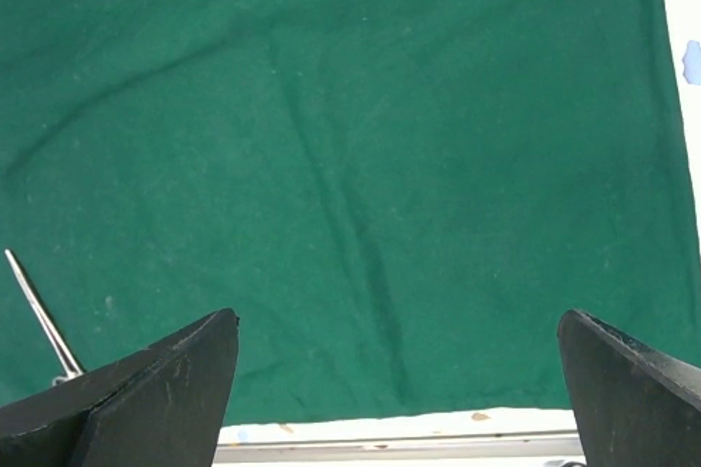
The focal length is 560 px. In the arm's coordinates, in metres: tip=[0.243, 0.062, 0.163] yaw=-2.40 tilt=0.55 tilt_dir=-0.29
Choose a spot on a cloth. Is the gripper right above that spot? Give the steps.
Cloth: pixel (383, 130)
Spot straight below the gripper: (492, 175)
Offset right in the picture ≈ -0.058 m
Offset up in the picture ≈ 0.020 m
Picture right, in the arm's axes = (cos(yaw), sin(yaw)) = (cos(-2.40), sin(-2.40)) = (-0.737, -0.675)
Picture up, in the arm's axes = (-sin(yaw), cos(yaw)) = (0.675, -0.737)
Move = offset right * picture right + offset up * picture up = -0.058 * (-0.737, -0.675) + 0.020 * (0.675, -0.737) = (0.056, 0.024) m
Target = tip + move = (0.243, 0.062) + (0.056, 0.024) = (0.299, 0.086) m
Distance to move = sqrt(0.056^2 + 0.024^2) = 0.061 m
Lined up (within 0.02 m)? 0.061 >= 0.02, so no
